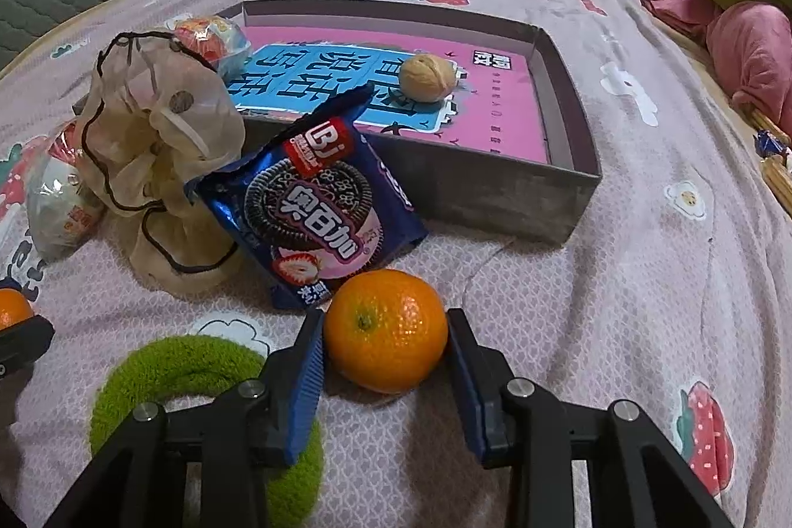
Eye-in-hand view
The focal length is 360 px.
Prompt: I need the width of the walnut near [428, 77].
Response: I'd say 3.4 centimeters.

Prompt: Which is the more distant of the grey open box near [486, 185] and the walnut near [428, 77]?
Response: The walnut is deeper.

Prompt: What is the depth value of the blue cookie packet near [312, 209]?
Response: 11.4 centimeters or so.

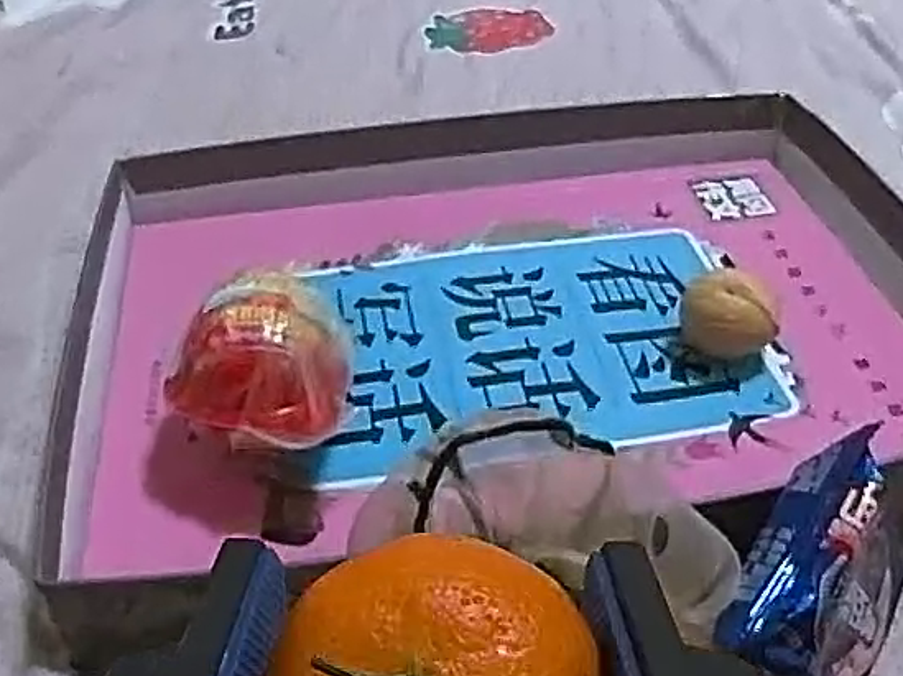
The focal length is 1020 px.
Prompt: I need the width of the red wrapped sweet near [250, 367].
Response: I'd say 5.0 centimeters.

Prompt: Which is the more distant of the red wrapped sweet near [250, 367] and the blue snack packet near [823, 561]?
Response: The red wrapped sweet is deeper.

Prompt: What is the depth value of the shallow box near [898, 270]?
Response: 36.3 centimeters or so.

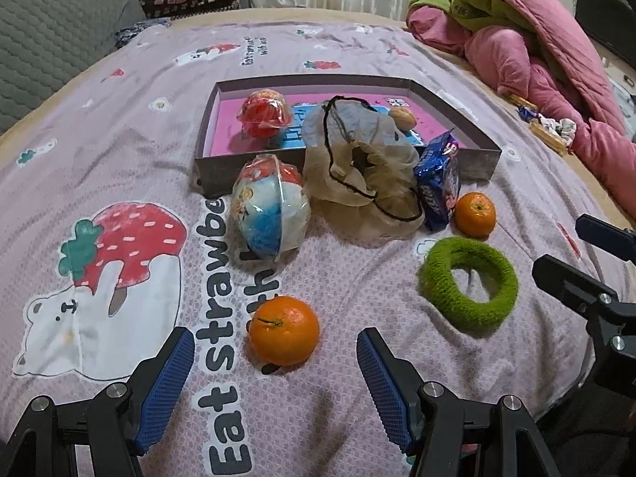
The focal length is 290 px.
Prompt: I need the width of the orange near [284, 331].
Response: I'd say 3.7 centimeters.

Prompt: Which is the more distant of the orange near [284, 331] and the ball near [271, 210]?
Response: The ball is deeper.

